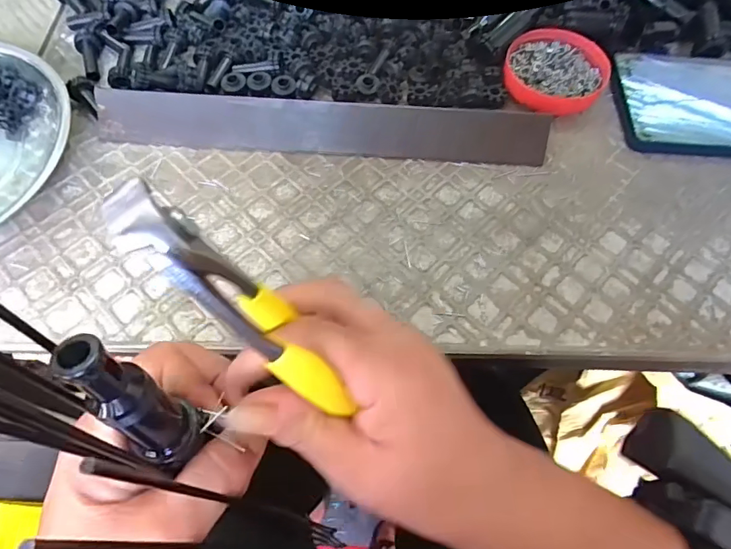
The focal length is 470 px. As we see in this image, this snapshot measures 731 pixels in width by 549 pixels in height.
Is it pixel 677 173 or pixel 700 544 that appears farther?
pixel 677 173

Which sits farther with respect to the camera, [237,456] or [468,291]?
[468,291]

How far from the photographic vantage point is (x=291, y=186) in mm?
332

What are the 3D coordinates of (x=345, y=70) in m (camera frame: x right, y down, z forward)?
(-0.016, -0.161, 0.375)

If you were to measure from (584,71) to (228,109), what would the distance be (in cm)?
28.2

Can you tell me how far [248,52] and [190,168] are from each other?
11.3cm

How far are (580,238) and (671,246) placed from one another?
64mm

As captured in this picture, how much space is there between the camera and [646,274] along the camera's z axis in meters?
0.309

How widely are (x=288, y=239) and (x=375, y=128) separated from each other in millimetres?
104

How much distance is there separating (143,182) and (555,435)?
826mm

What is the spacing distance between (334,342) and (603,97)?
1.112 feet

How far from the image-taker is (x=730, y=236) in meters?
0.330

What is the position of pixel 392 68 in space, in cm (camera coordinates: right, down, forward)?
(2.1, -16.0, 36.8)

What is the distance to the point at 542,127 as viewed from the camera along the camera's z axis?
34.0 centimetres

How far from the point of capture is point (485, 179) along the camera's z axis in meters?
0.341

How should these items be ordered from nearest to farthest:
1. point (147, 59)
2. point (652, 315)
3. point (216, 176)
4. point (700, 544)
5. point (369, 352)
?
point (369, 352) → point (700, 544) → point (652, 315) → point (216, 176) → point (147, 59)

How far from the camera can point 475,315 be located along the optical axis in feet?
0.957

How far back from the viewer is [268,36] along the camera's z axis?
38.6 cm

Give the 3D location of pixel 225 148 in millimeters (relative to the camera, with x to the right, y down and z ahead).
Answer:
(-102, -92, 346)

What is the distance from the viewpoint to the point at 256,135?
344 mm

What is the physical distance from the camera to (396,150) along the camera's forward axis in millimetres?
348

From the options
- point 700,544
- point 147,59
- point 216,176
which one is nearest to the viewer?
point 700,544

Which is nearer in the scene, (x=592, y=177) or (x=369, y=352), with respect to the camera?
(x=369, y=352)
